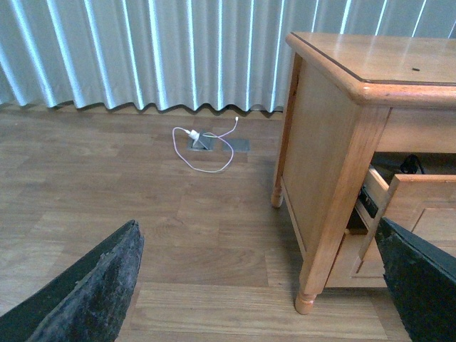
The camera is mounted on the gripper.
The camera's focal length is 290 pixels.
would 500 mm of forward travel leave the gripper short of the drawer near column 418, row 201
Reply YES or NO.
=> NO
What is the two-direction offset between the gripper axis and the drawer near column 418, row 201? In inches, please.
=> It's 9.2 in to the right and 5.5 in down in the gripper's frame.
